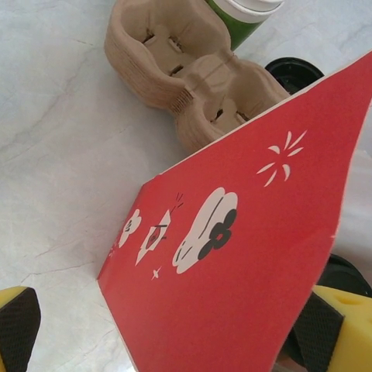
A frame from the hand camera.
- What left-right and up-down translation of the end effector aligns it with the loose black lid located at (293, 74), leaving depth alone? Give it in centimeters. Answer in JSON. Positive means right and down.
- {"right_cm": 16.0, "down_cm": -3.5}
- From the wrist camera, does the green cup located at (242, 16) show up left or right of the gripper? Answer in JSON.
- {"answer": "right"}
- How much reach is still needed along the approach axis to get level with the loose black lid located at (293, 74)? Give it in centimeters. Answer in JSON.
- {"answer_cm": 32.4}
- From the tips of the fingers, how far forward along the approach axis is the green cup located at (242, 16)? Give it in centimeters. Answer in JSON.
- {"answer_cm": 26.6}
